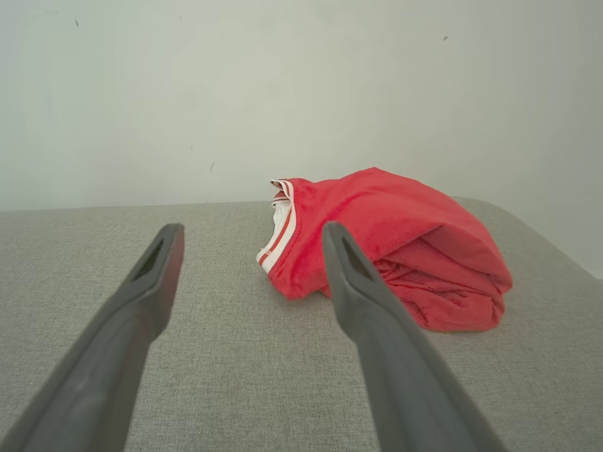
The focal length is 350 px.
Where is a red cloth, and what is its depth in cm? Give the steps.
Pixel: (429, 247)
Opposite edges: (275, 221), (509, 272)
Size in the image = √((509 - 275)² + (272 - 221)²) = 239 px
True size ≈ 18.8 cm
Depth = focal length × true size / size in the image = 350 × 18.8 / 239 = 27.5 cm
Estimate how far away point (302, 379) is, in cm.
23.2
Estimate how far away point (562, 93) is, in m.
0.550
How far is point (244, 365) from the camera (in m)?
0.241
